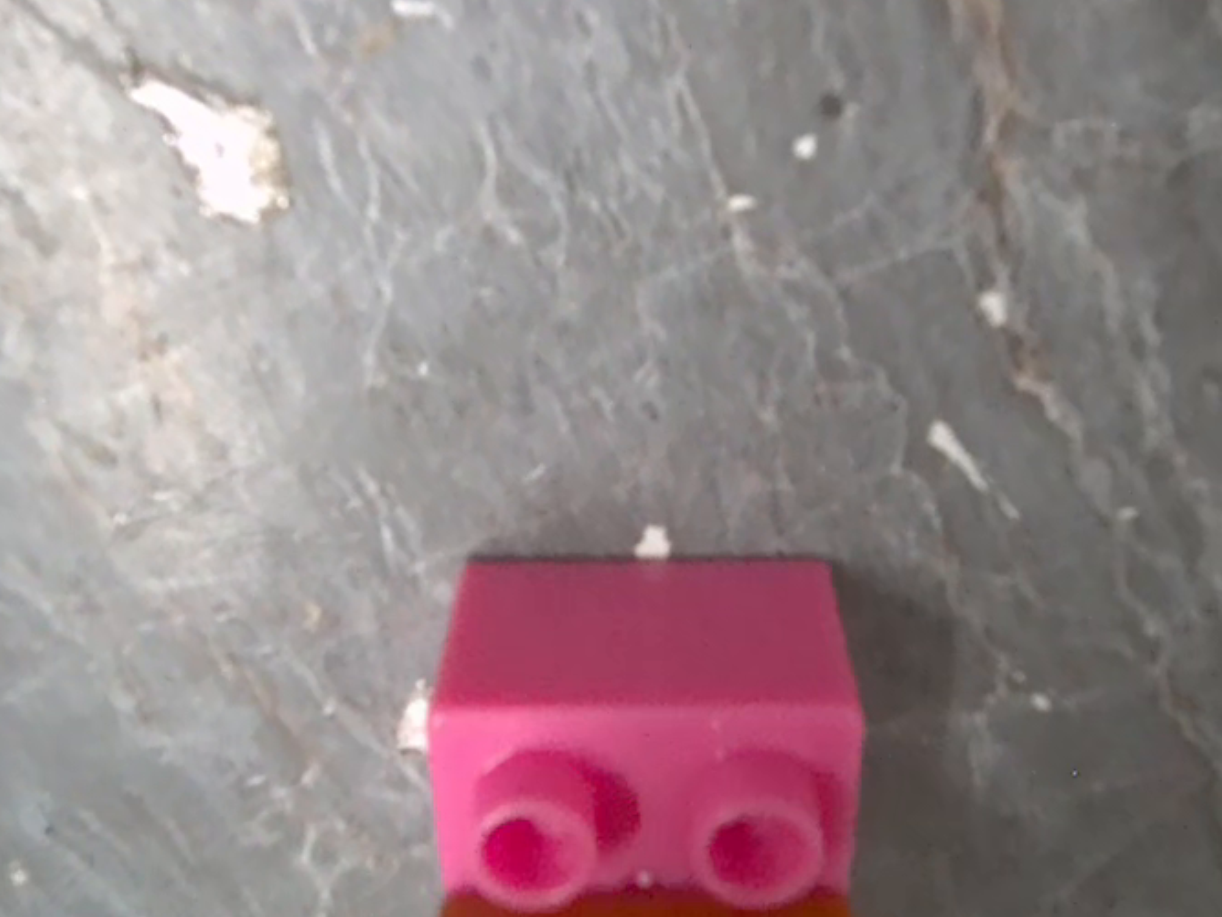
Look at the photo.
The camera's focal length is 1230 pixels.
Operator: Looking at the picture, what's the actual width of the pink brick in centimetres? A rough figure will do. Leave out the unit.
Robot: 3
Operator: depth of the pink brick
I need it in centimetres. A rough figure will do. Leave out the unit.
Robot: 9
